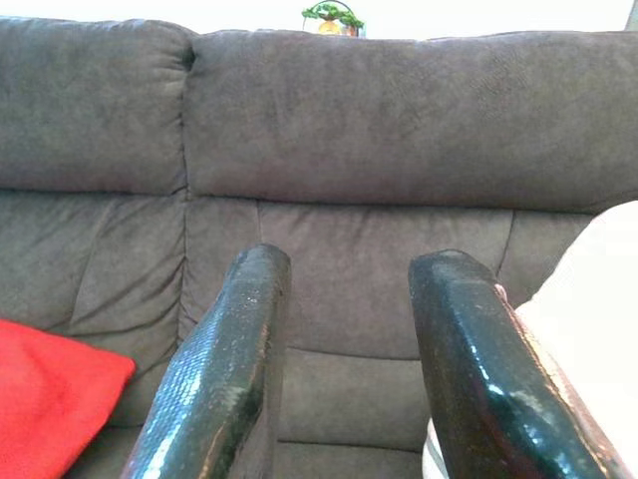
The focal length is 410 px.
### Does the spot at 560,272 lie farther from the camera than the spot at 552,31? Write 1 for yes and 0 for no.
0

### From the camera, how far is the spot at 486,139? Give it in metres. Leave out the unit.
0.450

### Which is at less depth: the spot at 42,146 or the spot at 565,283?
spot at 565,283

